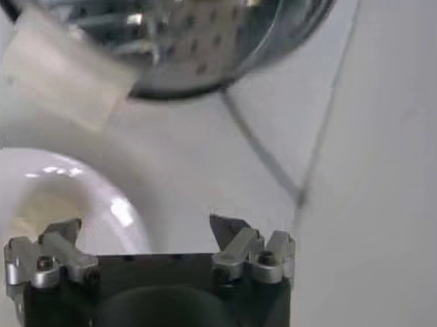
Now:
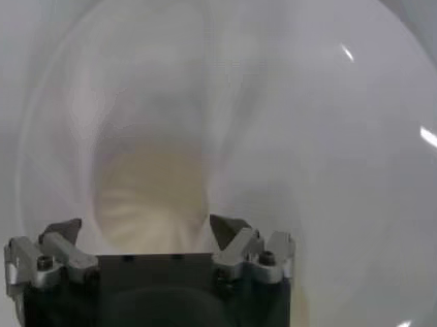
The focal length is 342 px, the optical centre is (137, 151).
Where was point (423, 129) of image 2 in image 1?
hidden
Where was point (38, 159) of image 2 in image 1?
out of view
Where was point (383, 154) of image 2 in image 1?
hidden
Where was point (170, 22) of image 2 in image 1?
[3, 179]
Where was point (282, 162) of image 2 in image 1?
hidden
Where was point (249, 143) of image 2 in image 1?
hidden
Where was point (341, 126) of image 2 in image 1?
hidden
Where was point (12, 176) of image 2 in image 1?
out of view
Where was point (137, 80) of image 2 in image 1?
out of view
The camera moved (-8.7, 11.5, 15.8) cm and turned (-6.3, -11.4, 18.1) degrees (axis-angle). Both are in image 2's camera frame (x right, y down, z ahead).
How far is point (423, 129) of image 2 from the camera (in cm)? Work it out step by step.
Same point in image 1: hidden, so can't triangulate
Estimated depth ~ 25.9 cm
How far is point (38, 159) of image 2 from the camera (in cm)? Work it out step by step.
Same point in image 1: out of view, so can't triangulate
Estimated depth ~ 23.6 cm
